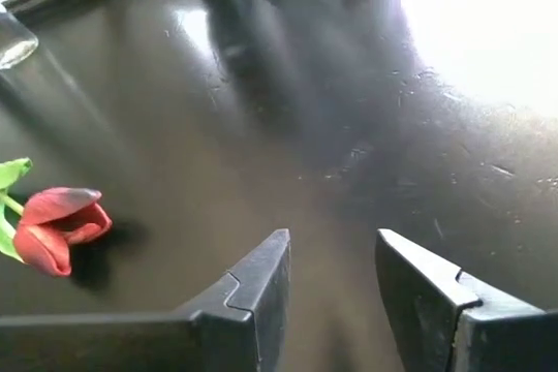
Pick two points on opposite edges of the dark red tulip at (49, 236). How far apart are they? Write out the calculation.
Real span ≈ 4.9 cm
Edge pixels: (26, 263), (90, 190)
Span in pixels = √((90 - 26)² + (263 - 190)²) = 97 px
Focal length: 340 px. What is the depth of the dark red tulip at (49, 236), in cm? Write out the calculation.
Distance from the camera = focal length · real span / span in pixels = 340 · 4.9 / 97 = 17.2 cm
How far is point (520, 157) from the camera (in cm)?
16.8
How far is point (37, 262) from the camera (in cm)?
17.3
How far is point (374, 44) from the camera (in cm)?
24.9
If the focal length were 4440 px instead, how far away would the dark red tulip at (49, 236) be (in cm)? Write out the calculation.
Distance from the camera = focal length · real span / span in pixels = 4440 · 4.9 / 97 = 224.3 cm
